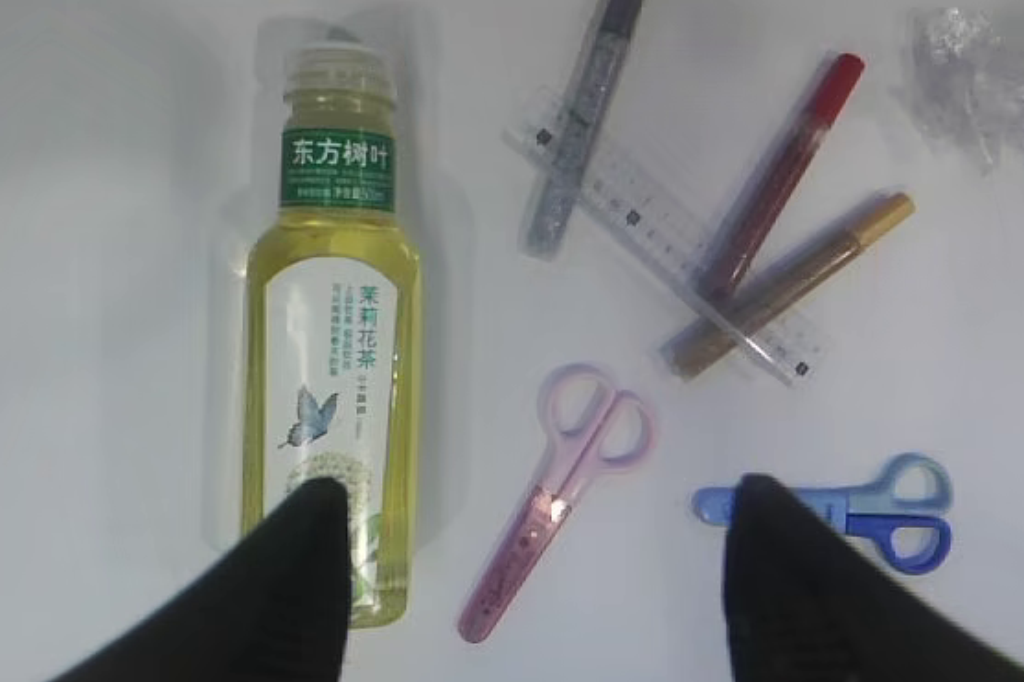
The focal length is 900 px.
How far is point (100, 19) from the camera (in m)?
0.346
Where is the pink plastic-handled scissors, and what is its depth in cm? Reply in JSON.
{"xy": [578, 458], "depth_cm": 38.5}
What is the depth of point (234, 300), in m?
0.358
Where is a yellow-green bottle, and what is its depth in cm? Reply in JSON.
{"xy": [331, 394], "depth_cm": 30.4}
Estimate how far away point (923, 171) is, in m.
0.415
